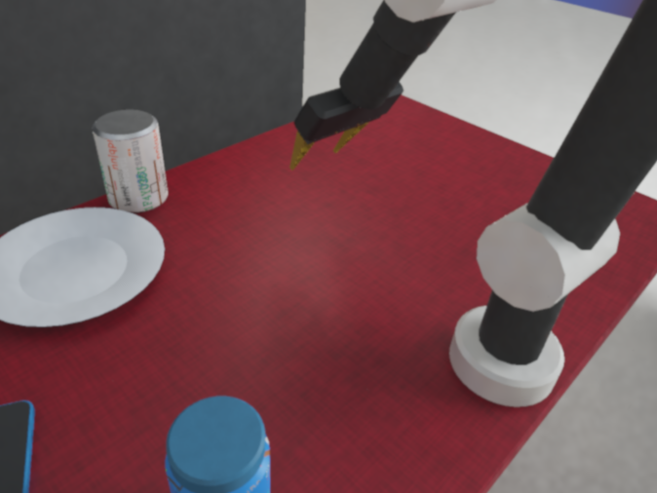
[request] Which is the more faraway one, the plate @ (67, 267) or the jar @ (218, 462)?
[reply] plate
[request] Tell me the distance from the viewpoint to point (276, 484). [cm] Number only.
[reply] 42.1
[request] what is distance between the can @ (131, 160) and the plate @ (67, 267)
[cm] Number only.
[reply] 14.0
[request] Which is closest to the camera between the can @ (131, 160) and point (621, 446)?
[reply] can @ (131, 160)
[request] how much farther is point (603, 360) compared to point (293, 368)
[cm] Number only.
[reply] 93.4
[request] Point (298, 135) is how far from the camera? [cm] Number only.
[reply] 54.8
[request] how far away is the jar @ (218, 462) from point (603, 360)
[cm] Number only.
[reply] 139.1
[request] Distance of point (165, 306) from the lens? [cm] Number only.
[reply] 55.6
